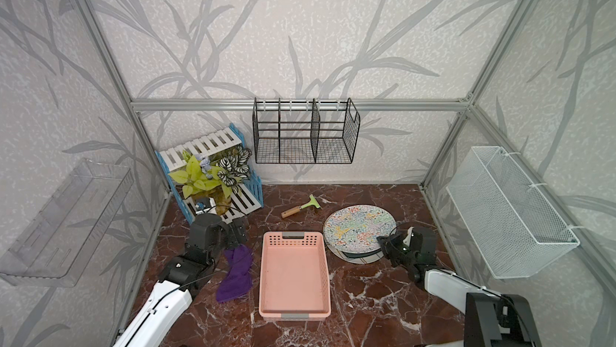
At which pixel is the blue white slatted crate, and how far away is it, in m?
(169, 158), 0.926 m
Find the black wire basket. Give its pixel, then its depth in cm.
(284, 131), 107.6 cm
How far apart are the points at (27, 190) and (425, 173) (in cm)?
136.1
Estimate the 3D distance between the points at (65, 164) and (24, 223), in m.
0.183
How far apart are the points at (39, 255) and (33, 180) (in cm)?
17.3
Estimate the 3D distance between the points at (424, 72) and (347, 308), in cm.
81.4
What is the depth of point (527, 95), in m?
0.761
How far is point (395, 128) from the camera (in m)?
1.067
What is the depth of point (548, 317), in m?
0.699
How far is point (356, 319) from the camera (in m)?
0.855
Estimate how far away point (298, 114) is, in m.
1.022
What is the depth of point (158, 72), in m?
0.891
